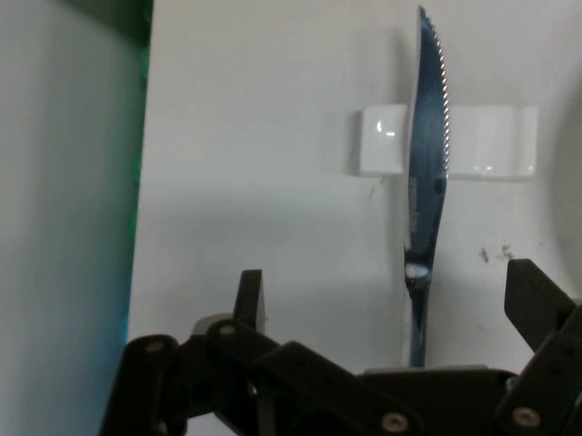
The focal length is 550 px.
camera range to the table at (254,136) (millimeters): 283
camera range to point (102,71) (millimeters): 474
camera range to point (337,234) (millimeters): 267
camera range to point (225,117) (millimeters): 288
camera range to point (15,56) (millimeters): 387
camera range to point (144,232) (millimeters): 297
